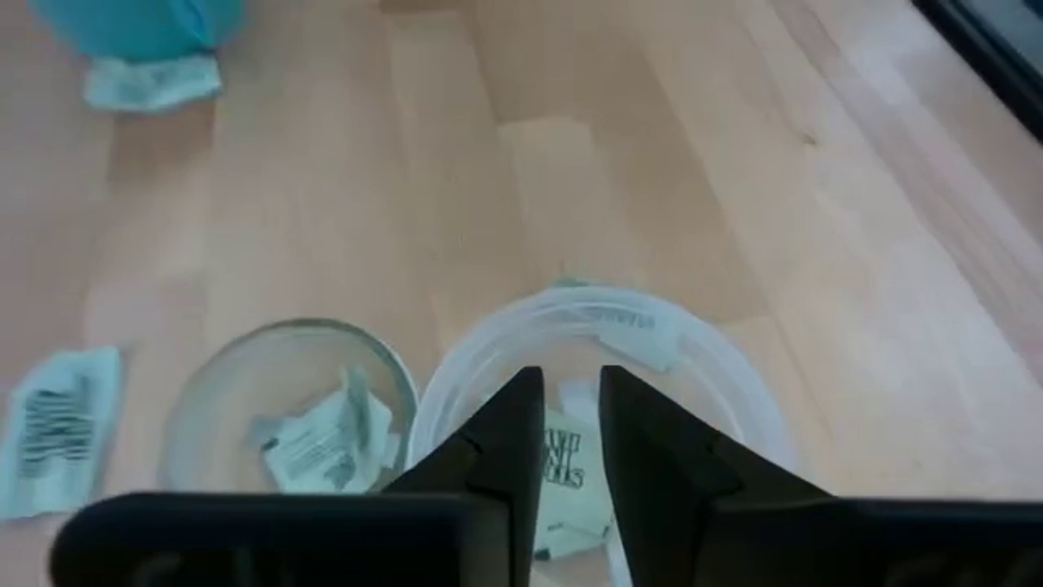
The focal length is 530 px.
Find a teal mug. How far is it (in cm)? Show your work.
Position in the image: (124, 30)
Edges: (56, 30), (233, 30)
Span in pixels = 233 - 56 = 177 px
Actual span ~ 8.5 cm
Distance = focal length * actual span / span in pixels = 530 * 8.5 / 177 = 25.5 cm
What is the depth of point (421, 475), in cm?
6.3
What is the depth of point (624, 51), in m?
0.29
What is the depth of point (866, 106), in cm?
27.8
